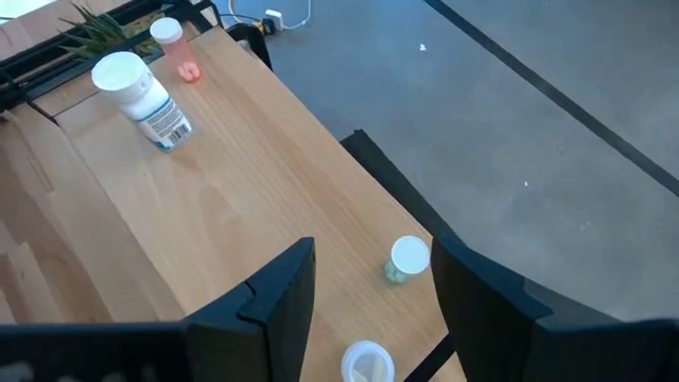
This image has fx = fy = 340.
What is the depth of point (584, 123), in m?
1.572
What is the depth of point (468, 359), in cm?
8.2
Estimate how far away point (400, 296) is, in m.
0.283
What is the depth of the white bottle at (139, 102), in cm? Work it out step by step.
Actual size ≈ 3.7 cm
Endpoints: (127, 115), (160, 82)
Size in the image = √((160 - 127)² + (115 - 82)²) = 47 px
Distance from the camera = focal length × actual size / size in the image = 340 × 3.7 / 47 = 26.8 cm
